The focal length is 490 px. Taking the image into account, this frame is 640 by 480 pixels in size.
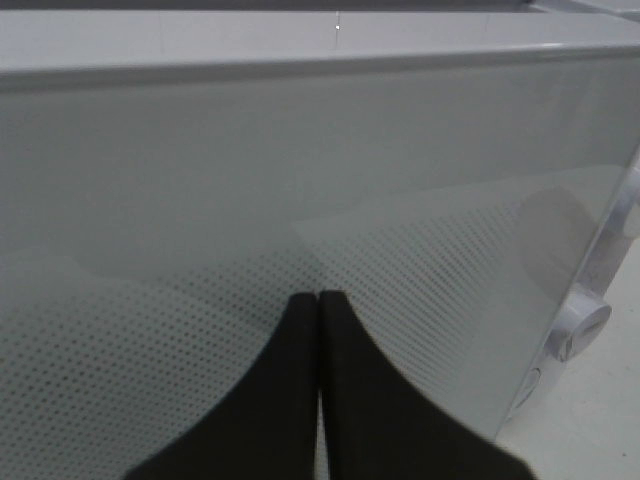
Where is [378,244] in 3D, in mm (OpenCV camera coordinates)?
(15, 7, 126)

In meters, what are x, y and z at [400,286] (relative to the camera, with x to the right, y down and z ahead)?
(0.023, 0.019, 0.138)

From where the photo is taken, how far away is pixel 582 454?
297 mm

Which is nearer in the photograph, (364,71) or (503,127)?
(364,71)

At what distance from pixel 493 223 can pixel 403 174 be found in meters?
0.043

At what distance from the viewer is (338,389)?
7.8cm

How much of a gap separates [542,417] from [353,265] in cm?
26.0

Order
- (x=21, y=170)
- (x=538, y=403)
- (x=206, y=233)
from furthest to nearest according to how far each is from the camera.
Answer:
(x=538, y=403) > (x=206, y=233) > (x=21, y=170)

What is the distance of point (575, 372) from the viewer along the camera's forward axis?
1.149ft

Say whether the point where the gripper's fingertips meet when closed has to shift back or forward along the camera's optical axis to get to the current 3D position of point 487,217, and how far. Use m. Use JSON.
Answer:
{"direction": "forward", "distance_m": 0.023}

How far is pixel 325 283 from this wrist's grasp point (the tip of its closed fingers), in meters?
0.016

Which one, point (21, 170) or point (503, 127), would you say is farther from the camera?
point (503, 127)

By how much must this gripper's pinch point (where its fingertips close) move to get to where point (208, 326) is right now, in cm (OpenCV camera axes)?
(-2.4, -0.7, -1.0)

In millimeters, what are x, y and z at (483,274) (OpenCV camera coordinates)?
(52, 18, 157)

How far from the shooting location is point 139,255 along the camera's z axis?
95 mm

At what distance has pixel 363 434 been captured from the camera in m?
0.065

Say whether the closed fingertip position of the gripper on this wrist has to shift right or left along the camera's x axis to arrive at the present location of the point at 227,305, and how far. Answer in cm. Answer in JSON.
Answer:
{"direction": "left", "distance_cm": 2.0}

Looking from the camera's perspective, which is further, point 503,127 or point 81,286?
point 503,127

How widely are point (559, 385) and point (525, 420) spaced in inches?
1.75

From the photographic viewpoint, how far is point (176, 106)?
8.7 centimetres

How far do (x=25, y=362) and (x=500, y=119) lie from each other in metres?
0.119

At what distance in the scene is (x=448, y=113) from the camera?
4.62 inches

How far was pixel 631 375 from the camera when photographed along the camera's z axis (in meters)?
0.352

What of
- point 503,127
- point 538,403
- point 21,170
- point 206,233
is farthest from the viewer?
point 538,403

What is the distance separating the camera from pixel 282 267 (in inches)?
4.47

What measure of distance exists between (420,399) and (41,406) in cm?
7.6
